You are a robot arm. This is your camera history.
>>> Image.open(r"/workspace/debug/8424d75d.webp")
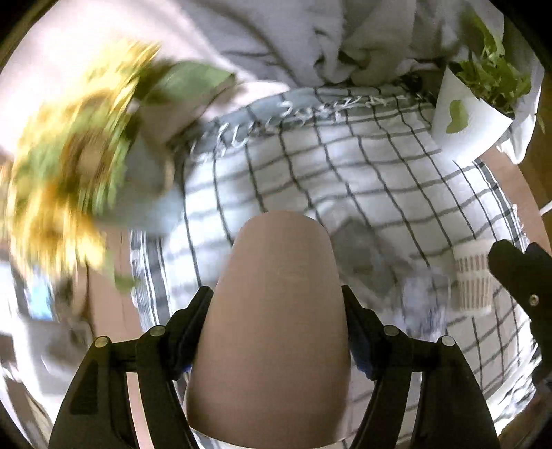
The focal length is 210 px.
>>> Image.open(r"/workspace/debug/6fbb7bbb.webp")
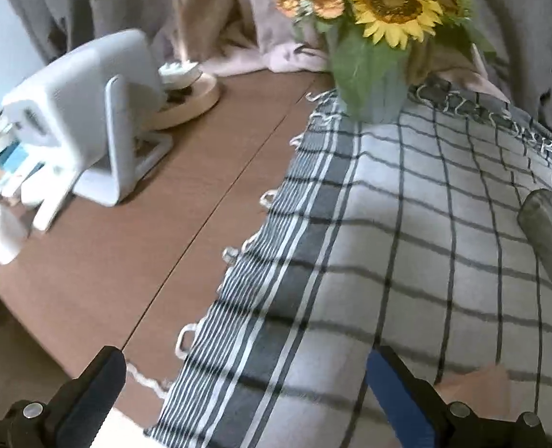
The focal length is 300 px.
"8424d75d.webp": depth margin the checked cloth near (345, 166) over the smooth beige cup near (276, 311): 21.6 cm
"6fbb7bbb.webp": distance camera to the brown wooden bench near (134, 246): 28.3 cm
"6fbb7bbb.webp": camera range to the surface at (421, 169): 32.9 cm
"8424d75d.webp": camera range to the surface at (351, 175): 28.9 cm
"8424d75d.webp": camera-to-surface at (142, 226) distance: 24.6 cm
